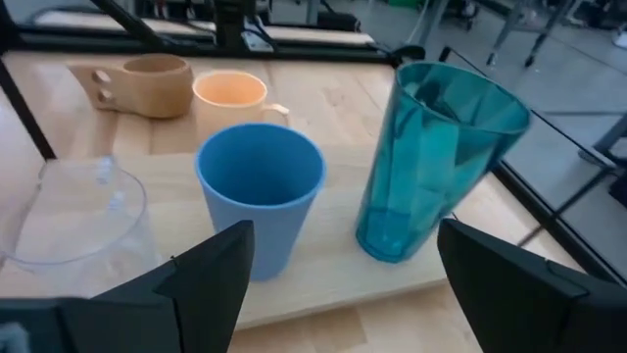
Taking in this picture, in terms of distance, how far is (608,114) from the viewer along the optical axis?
2809 mm

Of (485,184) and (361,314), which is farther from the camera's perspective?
(485,184)

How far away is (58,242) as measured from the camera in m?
0.251

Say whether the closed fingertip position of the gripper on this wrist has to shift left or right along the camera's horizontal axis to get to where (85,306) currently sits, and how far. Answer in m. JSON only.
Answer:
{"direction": "left", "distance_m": 0.039}

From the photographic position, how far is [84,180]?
30.1 cm

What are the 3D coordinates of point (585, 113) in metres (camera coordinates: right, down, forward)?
(2.371, -0.566, 2.758)

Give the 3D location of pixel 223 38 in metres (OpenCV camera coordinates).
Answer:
(-0.176, -0.267, 0.606)

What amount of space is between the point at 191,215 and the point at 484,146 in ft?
0.801

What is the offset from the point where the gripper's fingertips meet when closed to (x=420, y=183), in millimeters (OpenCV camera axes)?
(61, -14, 106)

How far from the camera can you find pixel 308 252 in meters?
0.283

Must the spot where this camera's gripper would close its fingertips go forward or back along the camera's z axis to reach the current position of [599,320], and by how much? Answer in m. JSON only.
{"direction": "back", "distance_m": 0.057}

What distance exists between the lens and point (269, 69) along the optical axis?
626 millimetres

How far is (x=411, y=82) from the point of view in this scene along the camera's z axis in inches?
9.30

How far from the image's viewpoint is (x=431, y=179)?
0.209 metres

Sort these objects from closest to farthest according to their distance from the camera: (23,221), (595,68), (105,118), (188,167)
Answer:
(23,221)
(188,167)
(105,118)
(595,68)

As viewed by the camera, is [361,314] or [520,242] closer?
[361,314]

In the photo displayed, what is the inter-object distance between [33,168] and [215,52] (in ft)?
1.202

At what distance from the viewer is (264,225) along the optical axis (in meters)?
0.188

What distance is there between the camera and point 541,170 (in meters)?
2.023

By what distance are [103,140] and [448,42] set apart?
12.542ft

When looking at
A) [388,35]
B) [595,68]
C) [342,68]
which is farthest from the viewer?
[595,68]

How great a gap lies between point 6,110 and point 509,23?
12.457ft

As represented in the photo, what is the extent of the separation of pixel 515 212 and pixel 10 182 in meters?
0.613

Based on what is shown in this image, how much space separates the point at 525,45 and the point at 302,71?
435.8cm

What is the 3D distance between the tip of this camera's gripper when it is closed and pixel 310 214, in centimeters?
20.8

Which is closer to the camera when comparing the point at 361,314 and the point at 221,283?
the point at 221,283

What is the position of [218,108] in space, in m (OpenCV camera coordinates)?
(-0.107, -0.077, 0.350)
